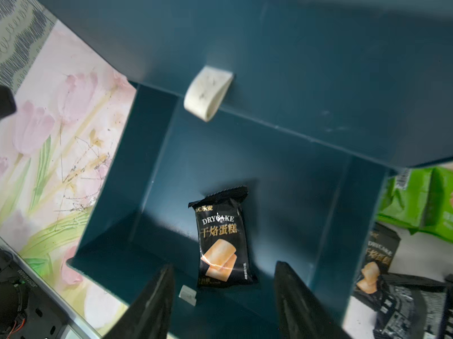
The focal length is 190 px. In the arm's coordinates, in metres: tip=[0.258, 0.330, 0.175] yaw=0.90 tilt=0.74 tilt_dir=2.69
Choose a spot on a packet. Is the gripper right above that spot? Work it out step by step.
Packet: pixel (223, 266)
Where the gripper would land: (238, 252)
Gap right in the image ≈ -0.013 m
Gap up in the image ≈ -0.011 m
Image right, in the arm's axes = (cos(yaw), sin(yaw)) = (cos(0.90), sin(0.90)) = (0.622, 0.783)
Image up, in the arm's axes = (-sin(yaw), cos(yaw)) = (-0.783, 0.622)
Move = gap right × image right + gap up × image up = -0.013 × (0.622, 0.783) + (-0.011) × (-0.783, 0.622) = (0.001, -0.017) m
Target = tip + move = (0.258, 0.330) + (0.001, -0.017) = (0.259, 0.313) m
Length of the move = √(0.001² + (-0.017)²) = 0.017 m
Lined up (within 0.02 m)? 0.017 < 0.02, so yes
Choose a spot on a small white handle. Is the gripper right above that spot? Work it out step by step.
Small white handle: pixel (208, 87)
Where the gripper would land: (238, 252)
Gap right in the image ≈ 0.001 m
Gap up in the image ≈ 0.073 m
Image right, in the arm's axes = (cos(yaw), sin(yaw)) = (cos(0.90), sin(0.90)) = (0.622, 0.783)
Image up, in the arm's axes = (-sin(yaw), cos(yaw)) = (-0.783, 0.622)
Move = gap right × image right + gap up × image up = 0.001 × (0.622, 0.783) + 0.073 × (-0.783, 0.622) = (-0.057, 0.046) m
Target = tip + move = (0.258, 0.330) + (-0.057, 0.046) = (0.201, 0.376) m
Length of the move = √((-0.057)² + 0.046²) = 0.073 m
Lined up (within 0.02 m)? 0.073 ≥ 0.02, so no
